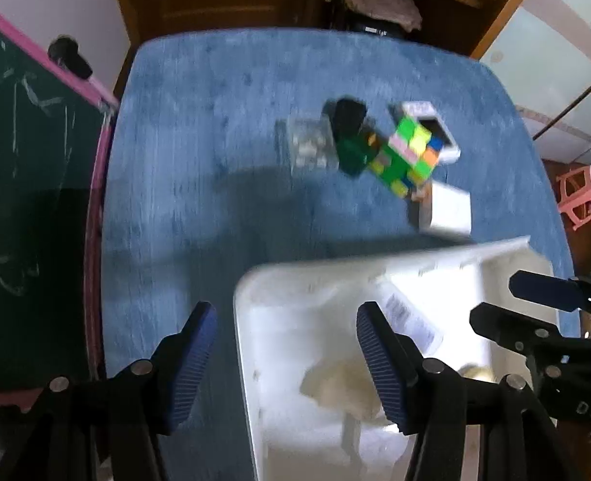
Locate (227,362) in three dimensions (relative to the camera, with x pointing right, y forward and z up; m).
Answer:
(-0.060, 0.246, -0.109)

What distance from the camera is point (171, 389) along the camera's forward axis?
0.07m

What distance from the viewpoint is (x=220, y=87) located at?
1.059ft

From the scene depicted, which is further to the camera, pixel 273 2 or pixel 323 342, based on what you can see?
pixel 273 2

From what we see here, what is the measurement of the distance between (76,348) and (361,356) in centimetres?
38.2

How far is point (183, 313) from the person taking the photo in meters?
0.25

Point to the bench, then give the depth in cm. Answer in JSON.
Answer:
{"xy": [196, 140], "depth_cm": 29.9}

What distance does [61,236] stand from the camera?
0.33 meters

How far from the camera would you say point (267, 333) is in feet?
0.84

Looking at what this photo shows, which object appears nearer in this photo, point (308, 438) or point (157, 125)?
point (308, 438)

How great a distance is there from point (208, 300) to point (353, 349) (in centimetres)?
14.2

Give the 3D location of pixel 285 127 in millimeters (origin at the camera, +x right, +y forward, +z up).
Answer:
(-11, 318, 127)

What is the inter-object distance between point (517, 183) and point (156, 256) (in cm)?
49.1

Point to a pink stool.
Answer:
(583, 194)

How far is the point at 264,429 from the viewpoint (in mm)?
232

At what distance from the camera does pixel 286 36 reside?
0.37m

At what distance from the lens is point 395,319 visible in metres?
0.24

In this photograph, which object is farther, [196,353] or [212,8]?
[212,8]

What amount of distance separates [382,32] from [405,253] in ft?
3.00
